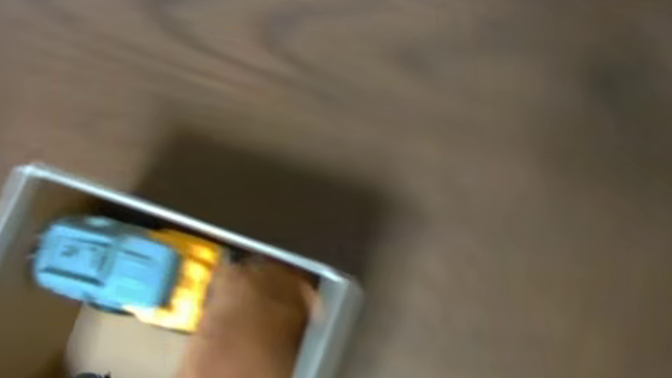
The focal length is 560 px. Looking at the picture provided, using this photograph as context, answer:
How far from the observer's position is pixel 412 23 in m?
0.405

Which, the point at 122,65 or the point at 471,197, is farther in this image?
the point at 122,65

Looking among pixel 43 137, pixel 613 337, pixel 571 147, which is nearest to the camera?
pixel 613 337

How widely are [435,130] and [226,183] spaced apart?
0.495 ft

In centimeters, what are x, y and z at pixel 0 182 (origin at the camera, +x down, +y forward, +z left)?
(-0.4, 42.6, 24.7)

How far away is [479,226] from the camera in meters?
0.363

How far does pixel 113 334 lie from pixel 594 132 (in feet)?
1.165

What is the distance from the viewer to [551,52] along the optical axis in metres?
0.383

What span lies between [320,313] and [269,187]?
0.117 m

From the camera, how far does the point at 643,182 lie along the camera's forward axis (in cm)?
35.3

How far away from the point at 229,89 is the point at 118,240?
0.473ft

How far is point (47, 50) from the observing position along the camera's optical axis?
1.465 feet

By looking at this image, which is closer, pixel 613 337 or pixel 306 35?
pixel 613 337

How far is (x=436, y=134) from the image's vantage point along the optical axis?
383 millimetres

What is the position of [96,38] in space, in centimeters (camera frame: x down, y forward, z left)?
(-11.4, 44.2, 18.2)

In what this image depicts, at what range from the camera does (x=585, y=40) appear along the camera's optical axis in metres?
0.382

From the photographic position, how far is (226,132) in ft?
1.336

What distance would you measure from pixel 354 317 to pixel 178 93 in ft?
0.686

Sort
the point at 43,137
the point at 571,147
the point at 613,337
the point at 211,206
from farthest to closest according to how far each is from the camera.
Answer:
1. the point at 43,137
2. the point at 211,206
3. the point at 571,147
4. the point at 613,337

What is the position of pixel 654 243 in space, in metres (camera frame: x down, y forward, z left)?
(0.035, 0.343, -0.206)

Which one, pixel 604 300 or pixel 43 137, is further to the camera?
pixel 43 137

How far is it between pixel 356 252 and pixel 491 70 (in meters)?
0.158

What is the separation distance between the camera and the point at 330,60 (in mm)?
408
